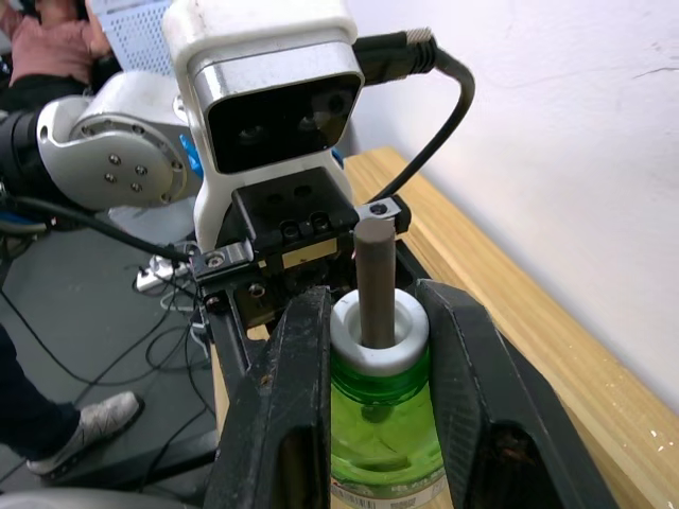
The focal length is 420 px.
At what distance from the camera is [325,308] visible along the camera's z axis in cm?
8.4

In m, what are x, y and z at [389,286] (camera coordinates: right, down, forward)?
(0.009, 0.006, 0.078)

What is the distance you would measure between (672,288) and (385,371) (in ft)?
0.816

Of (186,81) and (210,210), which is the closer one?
(186,81)

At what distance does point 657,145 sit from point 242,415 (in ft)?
0.858

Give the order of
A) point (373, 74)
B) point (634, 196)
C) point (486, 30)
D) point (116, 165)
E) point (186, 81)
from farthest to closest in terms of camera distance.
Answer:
point (486, 30) → point (634, 196) → point (116, 165) → point (373, 74) → point (186, 81)

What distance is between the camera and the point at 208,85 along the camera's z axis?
9.5cm

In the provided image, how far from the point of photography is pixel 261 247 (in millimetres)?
129

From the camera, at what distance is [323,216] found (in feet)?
0.452

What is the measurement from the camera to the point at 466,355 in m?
0.069

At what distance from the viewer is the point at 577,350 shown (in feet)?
1.010

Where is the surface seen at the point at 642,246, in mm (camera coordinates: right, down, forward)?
(188, -4, 253)

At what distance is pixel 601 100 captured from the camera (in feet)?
0.818

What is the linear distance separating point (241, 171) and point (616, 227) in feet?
0.829

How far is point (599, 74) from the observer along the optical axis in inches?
9.64

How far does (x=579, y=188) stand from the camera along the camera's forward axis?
0.954 ft

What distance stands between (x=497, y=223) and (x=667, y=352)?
0.629ft

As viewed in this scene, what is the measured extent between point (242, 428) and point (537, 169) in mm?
334

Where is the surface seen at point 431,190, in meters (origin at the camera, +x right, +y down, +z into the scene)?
(0.114, -0.078, 0.516)

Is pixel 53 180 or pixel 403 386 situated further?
pixel 53 180

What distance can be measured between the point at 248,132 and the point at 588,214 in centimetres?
26.9

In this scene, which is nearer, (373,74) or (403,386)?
(403,386)

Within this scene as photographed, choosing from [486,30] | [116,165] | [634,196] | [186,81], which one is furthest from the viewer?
[486,30]
